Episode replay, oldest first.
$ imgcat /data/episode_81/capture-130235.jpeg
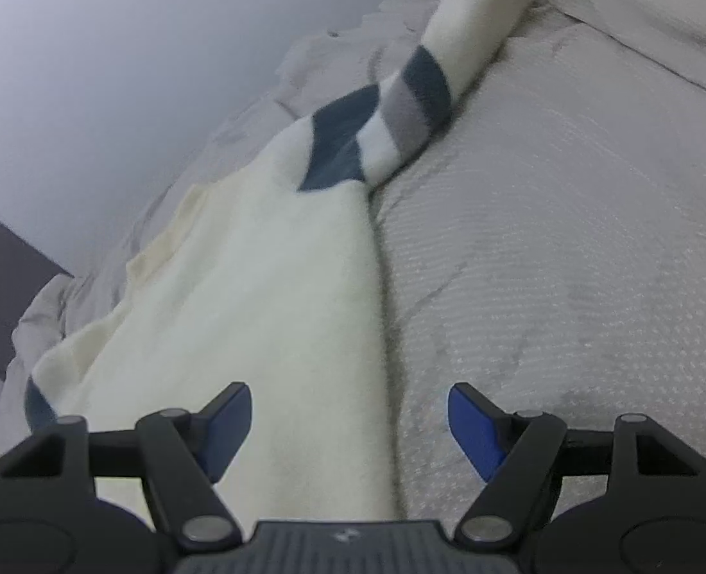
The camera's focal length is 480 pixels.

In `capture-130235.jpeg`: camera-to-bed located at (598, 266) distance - 222 mm.
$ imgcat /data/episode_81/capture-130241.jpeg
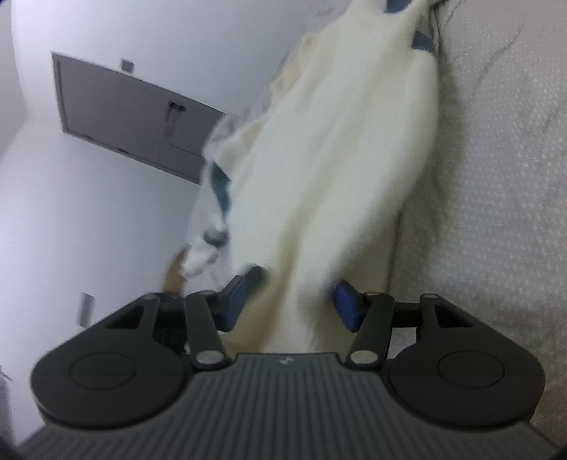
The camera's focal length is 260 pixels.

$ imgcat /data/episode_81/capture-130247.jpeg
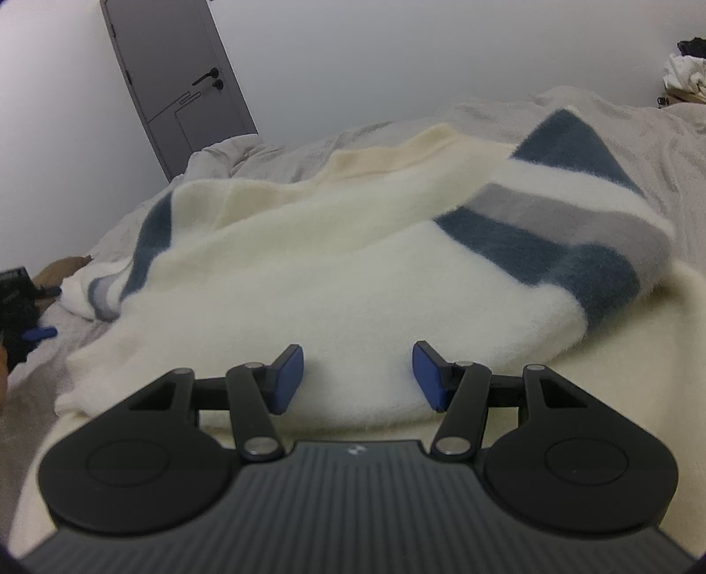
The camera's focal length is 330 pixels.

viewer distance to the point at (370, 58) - 967 mm.
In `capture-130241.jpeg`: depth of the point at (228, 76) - 1327 mm.
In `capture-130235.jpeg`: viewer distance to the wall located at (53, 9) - 933 mm.
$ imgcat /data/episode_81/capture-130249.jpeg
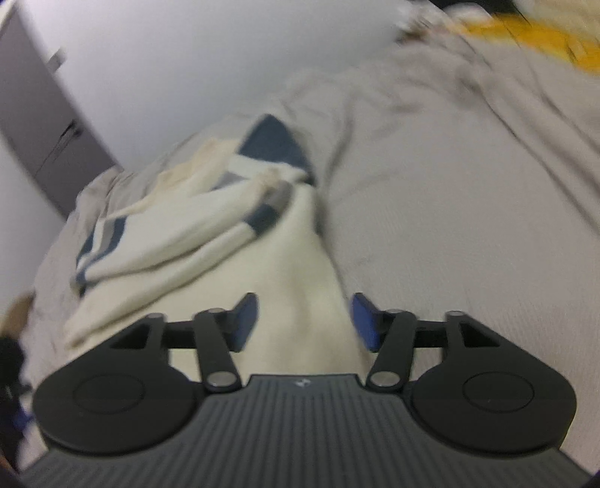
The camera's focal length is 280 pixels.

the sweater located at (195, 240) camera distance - 300 mm.
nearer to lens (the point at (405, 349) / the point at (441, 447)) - The point at (441, 447).
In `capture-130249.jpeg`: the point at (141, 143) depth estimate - 1280 mm.
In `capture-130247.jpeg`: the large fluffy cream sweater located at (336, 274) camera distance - 205 mm.
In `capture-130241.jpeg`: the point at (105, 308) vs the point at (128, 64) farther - The point at (105, 308).
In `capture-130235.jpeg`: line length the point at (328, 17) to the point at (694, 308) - 1144 mm.
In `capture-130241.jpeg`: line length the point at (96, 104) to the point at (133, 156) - 687 mm.
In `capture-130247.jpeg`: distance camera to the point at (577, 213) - 160 mm.
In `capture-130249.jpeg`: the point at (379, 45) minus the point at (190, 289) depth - 612 mm.
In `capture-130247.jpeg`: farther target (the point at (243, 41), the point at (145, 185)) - The point at (145, 185).
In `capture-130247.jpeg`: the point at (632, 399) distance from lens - 94 mm.
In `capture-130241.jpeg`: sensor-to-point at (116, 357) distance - 50 mm.
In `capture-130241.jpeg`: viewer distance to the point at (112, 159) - 2032 mm.
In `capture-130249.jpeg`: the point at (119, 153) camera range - 1318 mm.
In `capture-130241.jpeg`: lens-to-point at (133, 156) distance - 2098 mm.
